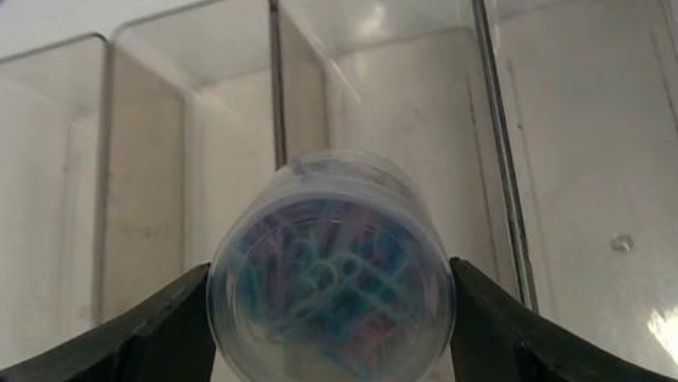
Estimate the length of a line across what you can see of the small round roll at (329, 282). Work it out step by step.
True span ≈ 5.6 cm
Edge pixels: (246, 211), (431, 369)
Apparent span = √((431 − 246)² + (369 − 211)²) = 243 px
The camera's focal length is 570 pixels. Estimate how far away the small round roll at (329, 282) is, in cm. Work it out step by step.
Distance from the camera = focal length × true span ÷ apparent span = 570 × 5.6 ÷ 243 = 13.1 cm
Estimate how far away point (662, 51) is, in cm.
23.3
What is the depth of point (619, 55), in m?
0.238
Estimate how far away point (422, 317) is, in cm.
13.1
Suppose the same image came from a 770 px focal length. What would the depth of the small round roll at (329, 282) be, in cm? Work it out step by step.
Distance from the camera = focal length × true span ÷ apparent span = 770 × 5.6 ÷ 243 = 17.7 cm
